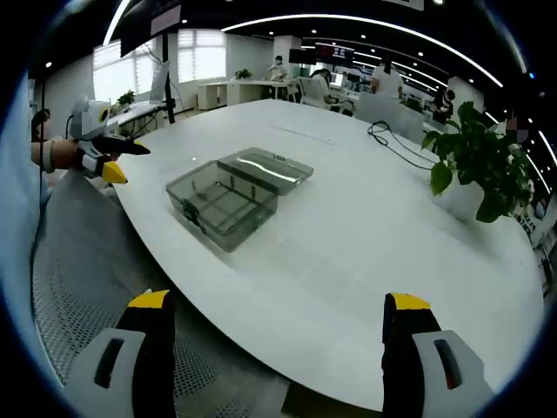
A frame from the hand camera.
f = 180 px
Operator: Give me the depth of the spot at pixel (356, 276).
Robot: ~241 mm.
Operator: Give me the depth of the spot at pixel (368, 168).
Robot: ~559 mm.
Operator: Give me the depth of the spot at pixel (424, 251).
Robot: ~250 mm.
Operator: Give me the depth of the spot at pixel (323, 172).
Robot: ~546 mm.
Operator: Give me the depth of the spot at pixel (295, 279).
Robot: ~251 mm.
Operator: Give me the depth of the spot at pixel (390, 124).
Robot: ~921 mm.
